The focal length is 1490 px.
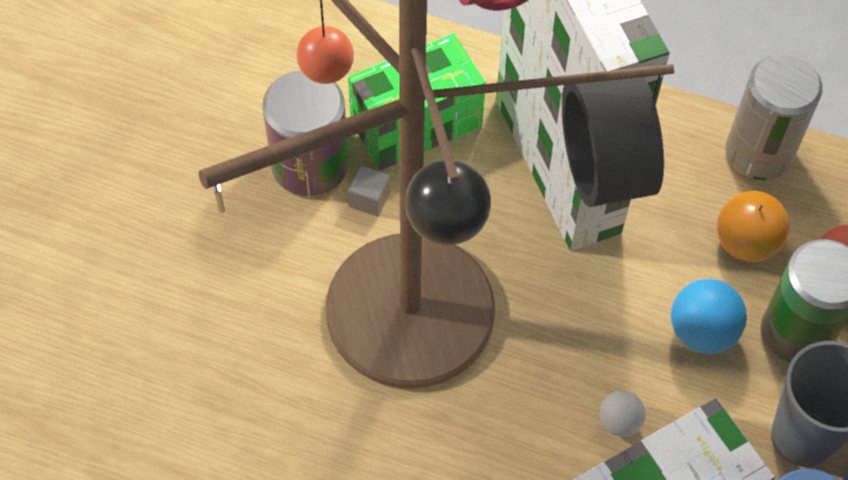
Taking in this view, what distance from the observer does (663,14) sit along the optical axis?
7.793 ft

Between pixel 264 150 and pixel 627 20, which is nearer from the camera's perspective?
pixel 264 150

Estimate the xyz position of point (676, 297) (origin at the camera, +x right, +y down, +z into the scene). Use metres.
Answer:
(0.224, 0.051, 1.321)

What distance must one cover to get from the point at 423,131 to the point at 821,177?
516 millimetres

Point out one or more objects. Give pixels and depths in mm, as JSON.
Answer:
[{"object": "ball", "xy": [325, 55], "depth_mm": 1080}]

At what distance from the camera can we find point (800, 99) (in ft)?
4.36

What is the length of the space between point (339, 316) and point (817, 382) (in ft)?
1.38

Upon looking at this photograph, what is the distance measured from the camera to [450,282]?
135.6cm

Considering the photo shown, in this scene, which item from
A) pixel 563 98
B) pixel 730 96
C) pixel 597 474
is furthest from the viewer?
pixel 730 96

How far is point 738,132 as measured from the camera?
139.1 cm

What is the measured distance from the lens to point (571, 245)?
4.521 feet

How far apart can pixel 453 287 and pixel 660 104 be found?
0.971ft

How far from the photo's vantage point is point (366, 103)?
1.37m

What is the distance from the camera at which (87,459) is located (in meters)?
1.28

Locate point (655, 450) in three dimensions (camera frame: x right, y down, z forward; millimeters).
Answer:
(195, 178, 1256)

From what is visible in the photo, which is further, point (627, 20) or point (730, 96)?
point (730, 96)

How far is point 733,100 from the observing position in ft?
7.54

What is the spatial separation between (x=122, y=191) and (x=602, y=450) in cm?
51.2
